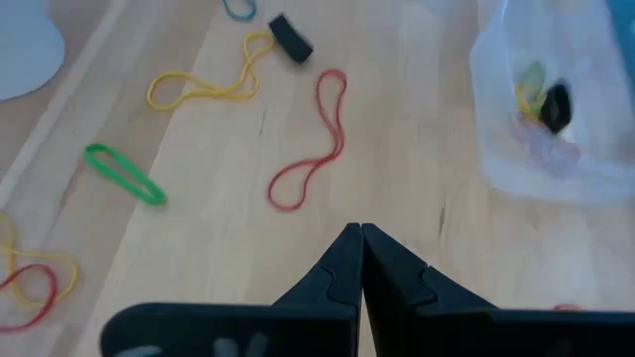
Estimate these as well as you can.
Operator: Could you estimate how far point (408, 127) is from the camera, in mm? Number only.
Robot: 299
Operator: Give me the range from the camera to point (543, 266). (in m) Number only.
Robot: 0.266
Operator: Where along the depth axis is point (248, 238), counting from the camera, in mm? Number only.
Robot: 238
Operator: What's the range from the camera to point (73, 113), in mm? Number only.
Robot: 254
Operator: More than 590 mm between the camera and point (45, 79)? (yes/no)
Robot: no
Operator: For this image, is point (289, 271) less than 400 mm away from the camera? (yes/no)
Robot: yes
